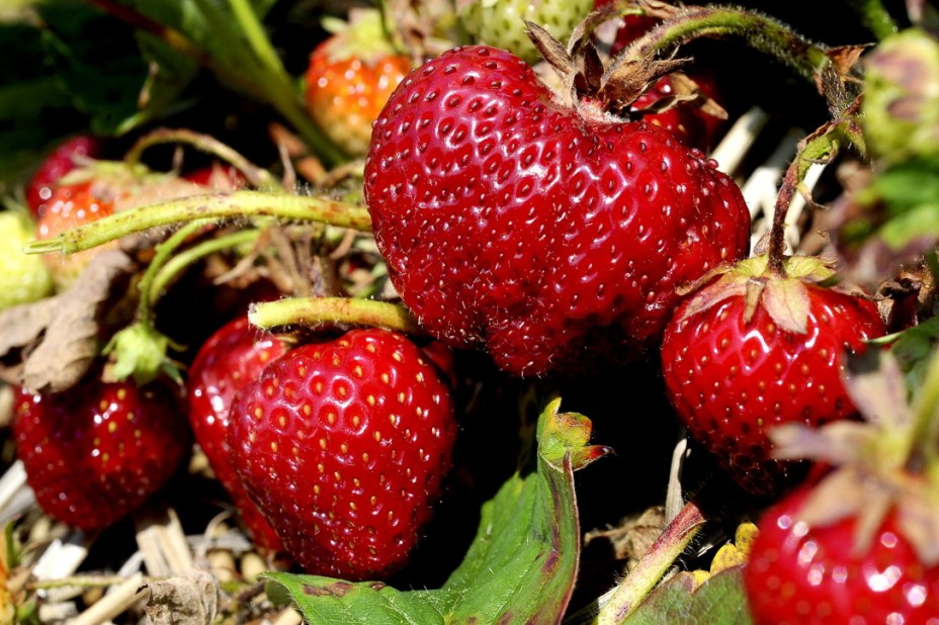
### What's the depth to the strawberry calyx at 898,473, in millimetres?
The camera is 161 mm from the strawberry calyx at 898,473.

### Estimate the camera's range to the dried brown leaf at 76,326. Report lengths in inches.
Roughly 9.8 in.

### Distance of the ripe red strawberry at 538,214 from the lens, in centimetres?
That's 20.9 cm.

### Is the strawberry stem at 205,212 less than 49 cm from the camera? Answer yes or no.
Yes

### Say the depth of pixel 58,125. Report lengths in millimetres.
331 mm, roughly.

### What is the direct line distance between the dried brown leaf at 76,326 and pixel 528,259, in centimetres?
Best guess: 7.7 cm.

